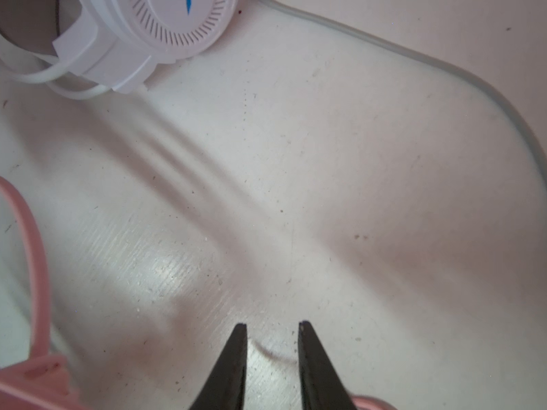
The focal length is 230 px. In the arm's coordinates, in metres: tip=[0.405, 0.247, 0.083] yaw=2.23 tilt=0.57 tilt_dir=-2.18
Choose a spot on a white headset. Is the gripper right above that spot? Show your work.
White headset: pixel (156, 31)
Where the gripper would land: (288, 287)
Gap right in the picture ≈ -0.071 m
Gap up in the picture ≈ 0.149 m
Picture right, in the arm's axes = (cos(yaw), sin(yaw)) = (cos(2.23), sin(2.23)) = (-0.612, 0.790)
Picture up, in the arm's axes = (-sin(yaw), cos(yaw)) = (-0.790, -0.612)
Move = gap right × picture right + gap up × picture up = -0.071 × (-0.612, 0.790) + 0.149 × (-0.790, -0.612) = (-0.074, -0.147) m
Target = tip + move = (0.405, 0.247) + (-0.074, -0.147) = (0.331, 0.100) m
Distance to move = √((-0.074)² + (-0.147)²) = 0.165 m
Lined up (within 0.02 m)? 0.165 ≥ 0.02, so no
